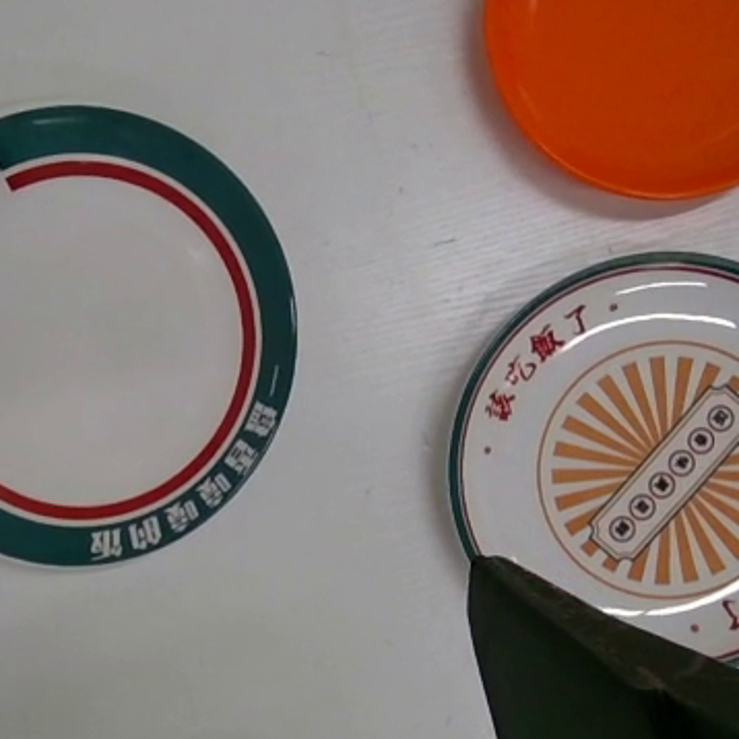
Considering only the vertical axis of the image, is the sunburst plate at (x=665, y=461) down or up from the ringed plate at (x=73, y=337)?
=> Down
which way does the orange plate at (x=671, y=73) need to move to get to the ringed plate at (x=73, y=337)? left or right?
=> Left
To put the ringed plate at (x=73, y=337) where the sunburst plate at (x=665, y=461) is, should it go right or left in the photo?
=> Right
